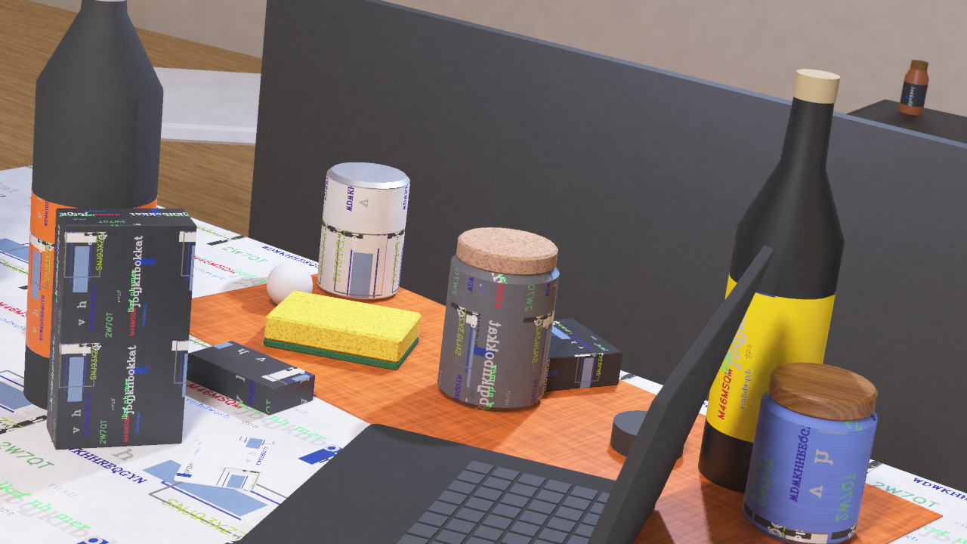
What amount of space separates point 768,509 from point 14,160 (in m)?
3.315

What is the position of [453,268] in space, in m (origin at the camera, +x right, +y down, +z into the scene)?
(-0.023, -0.003, 1.383)

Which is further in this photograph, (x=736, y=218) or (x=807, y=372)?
(x=736, y=218)

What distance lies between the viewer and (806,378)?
4.025 ft

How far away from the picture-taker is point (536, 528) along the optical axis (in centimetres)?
117.7

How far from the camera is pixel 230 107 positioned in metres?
3.023

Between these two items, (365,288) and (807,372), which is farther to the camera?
(365,288)

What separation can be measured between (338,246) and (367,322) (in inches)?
5.29

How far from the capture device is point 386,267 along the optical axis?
1600mm

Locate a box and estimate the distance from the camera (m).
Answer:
[250, 377], 1.350 m

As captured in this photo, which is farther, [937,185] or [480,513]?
[937,185]

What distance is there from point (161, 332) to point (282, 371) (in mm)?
149

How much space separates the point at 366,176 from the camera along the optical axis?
5.211 ft

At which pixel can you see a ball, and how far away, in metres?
(288, 280), 1.545 metres

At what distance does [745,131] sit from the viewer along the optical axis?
5.890 feet

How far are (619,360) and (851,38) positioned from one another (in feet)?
11.073

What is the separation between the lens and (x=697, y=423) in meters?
1.420

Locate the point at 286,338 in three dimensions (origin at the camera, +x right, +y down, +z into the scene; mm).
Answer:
(-159, 53, 1465)

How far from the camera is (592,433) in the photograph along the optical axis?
1.376 metres
